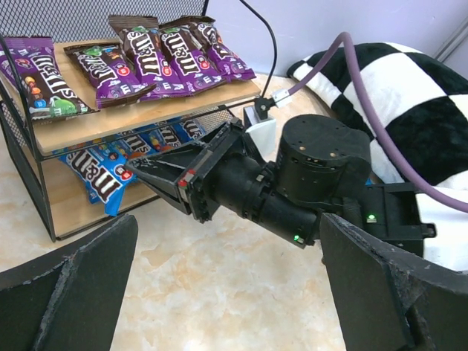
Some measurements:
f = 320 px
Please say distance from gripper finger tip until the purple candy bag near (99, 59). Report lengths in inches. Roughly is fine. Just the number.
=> 11
